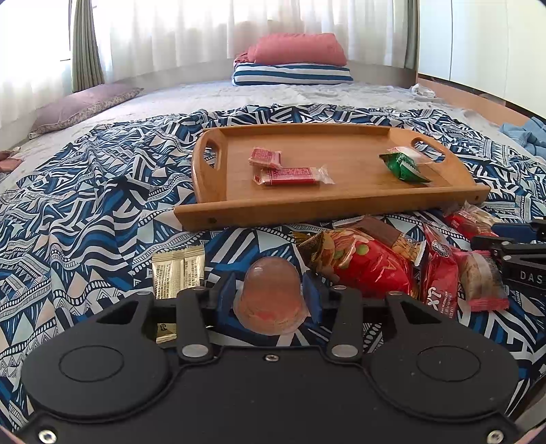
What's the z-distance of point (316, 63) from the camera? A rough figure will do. 1.21 m
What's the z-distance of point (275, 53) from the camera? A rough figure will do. 1.17 m
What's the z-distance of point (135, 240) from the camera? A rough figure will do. 0.21 m
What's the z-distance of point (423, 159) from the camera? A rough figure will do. 0.32 m
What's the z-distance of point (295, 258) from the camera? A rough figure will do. 0.19 m
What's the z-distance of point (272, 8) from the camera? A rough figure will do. 1.27 m
